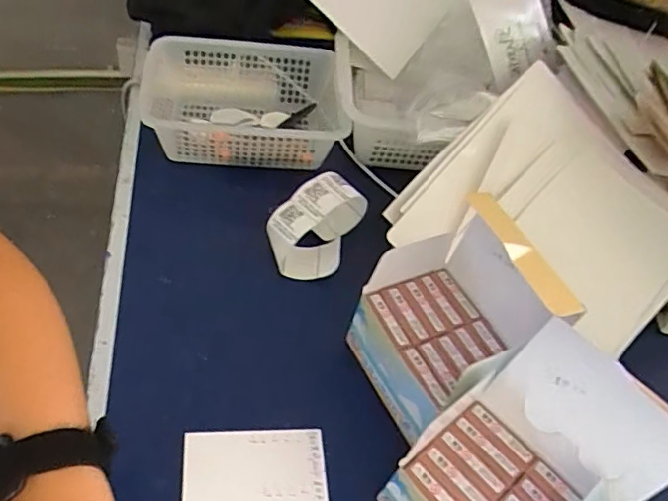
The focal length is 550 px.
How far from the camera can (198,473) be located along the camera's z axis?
0.482 m

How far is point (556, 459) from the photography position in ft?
1.498

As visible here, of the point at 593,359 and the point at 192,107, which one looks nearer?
the point at 593,359

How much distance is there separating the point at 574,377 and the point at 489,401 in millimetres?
77

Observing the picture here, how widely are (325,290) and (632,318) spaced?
0.348 m

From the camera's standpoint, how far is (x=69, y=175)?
62.57 inches

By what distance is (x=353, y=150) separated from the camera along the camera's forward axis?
0.795 meters

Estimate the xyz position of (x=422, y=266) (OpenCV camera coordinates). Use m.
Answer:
(0.088, 0.017, 0.567)

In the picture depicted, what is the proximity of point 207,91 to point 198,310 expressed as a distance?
1.217 feet

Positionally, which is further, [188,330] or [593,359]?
[188,330]

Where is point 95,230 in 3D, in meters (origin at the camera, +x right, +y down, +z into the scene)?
(-0.682, -0.058, 1.540)

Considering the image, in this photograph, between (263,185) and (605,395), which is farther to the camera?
(263,185)

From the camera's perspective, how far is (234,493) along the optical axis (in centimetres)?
47.7

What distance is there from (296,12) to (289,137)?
0.315 m

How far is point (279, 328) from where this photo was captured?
607mm

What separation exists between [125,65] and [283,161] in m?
0.949

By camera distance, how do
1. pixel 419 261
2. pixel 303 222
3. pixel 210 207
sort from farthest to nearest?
pixel 210 207
pixel 303 222
pixel 419 261

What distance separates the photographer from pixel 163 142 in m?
0.700

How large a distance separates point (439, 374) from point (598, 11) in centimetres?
83.9

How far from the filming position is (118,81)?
149.1cm

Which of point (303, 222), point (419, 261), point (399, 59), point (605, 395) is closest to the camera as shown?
point (605, 395)

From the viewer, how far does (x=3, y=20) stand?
1380 millimetres

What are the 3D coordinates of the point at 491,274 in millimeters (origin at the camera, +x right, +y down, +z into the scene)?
(157, 25, 570)
